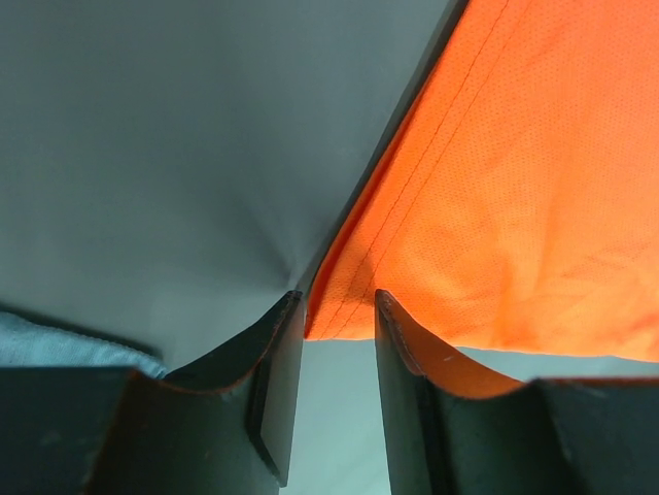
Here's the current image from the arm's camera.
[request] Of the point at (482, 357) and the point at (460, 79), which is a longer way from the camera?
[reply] The point at (482, 357).
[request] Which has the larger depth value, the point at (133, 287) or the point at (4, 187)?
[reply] The point at (133, 287).
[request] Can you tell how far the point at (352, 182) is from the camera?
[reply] 130 millimetres.
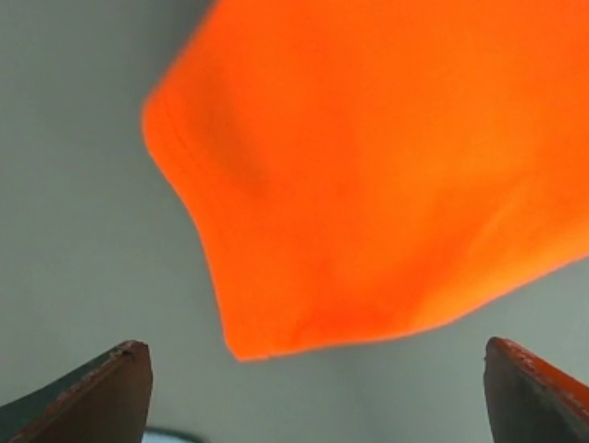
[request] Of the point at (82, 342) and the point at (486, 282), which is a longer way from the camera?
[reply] The point at (82, 342).
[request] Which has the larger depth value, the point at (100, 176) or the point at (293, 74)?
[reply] The point at (100, 176).
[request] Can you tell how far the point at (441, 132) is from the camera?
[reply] 216 millimetres.
